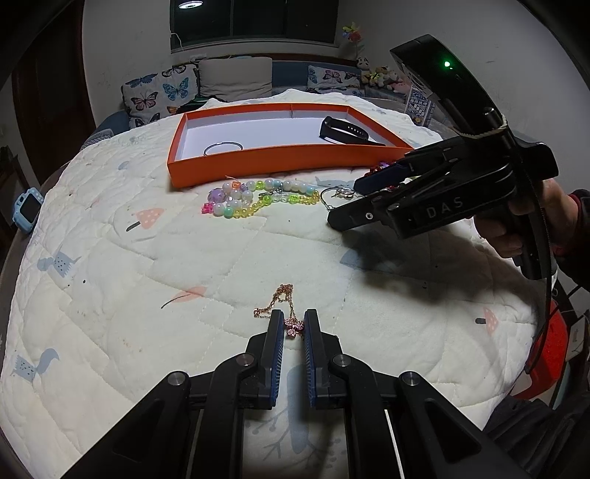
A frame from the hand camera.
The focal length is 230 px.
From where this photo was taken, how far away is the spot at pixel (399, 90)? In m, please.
1.578
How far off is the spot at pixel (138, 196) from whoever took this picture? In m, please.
0.190
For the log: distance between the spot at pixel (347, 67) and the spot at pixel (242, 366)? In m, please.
2.678
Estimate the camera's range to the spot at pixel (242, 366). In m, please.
0.073
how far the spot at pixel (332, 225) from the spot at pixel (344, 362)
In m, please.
0.119
